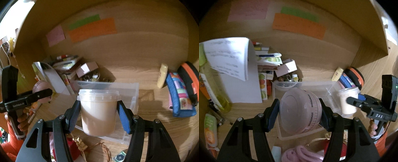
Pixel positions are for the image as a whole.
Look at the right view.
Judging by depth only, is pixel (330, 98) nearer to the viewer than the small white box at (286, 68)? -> nope
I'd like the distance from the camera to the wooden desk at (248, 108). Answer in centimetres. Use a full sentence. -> The wooden desk at (248, 108) appears at a camera distance of 19.9 centimetres.
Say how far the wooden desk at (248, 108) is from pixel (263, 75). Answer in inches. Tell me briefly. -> Straight-line distance, the wooden desk at (248, 108) to pixel (263, 75): 4.9 inches.
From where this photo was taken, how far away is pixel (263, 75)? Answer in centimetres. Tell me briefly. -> The z-distance from the camera to pixel (263, 75) is 19.0 centimetres.
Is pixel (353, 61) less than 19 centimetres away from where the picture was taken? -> nope
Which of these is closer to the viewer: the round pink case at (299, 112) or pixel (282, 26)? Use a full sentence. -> Looking at the round pink case at (299, 112) and pixel (282, 26), what sits nearer the lens is the round pink case at (299, 112).
